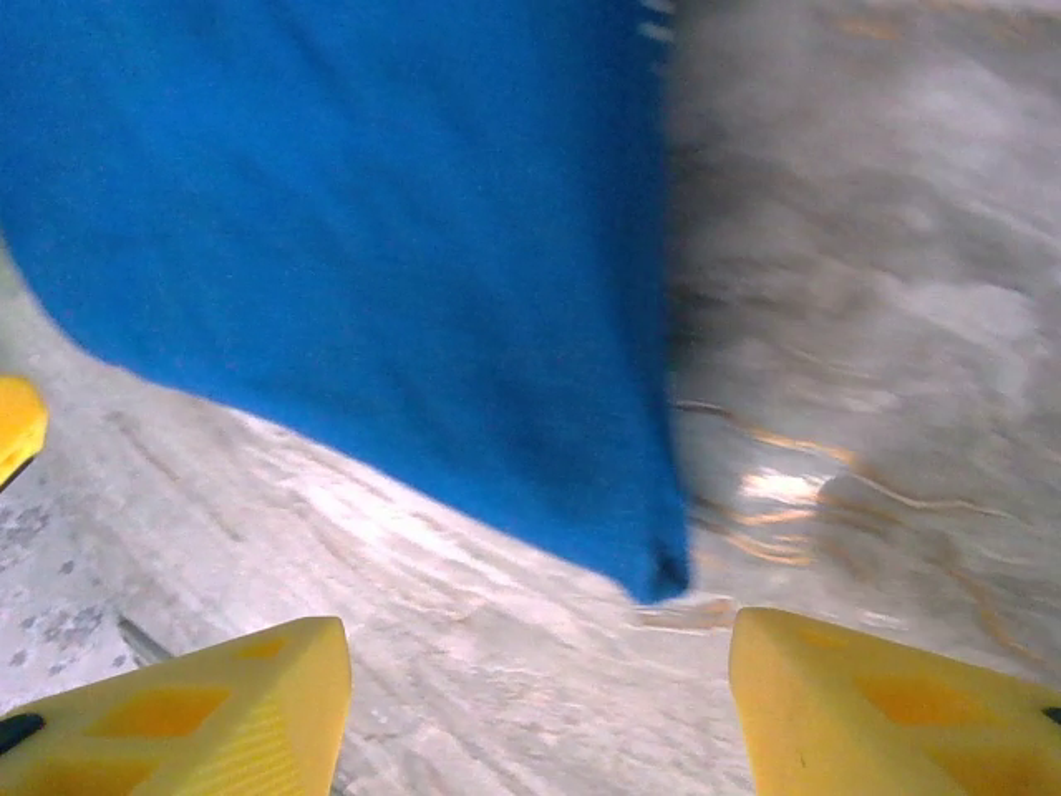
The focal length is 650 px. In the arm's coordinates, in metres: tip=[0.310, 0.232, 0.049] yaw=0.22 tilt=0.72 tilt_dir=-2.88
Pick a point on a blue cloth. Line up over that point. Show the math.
Blue cloth: at (367, 224)
Spot straight below the gripper: (643, 547)
Error right in the image ≈ -0.055 m
Error up in the image ≈ 0.050 m
Image right, in the arm's axes = (cos(yaw), sin(yaw)) = (cos(0.22), sin(0.22)) = (0.976, 0.218)
Image up, in the arm's axes = (-sin(yaw), cos(yaw)) = (-0.218, 0.976)
Move = error right × image right + error up × image up = -0.055 × (0.976, 0.218) + 0.050 × (-0.218, 0.976) = (-0.065, 0.037) m
Target = tip + move = (0.310, 0.232) + (-0.065, 0.037) = (0.245, 0.269) m
Distance to move = √((-0.065)² + 0.037²) = 0.075 m
Lined up before the move (within 0.02 m)? 0.075 ≥ 0.02, so no
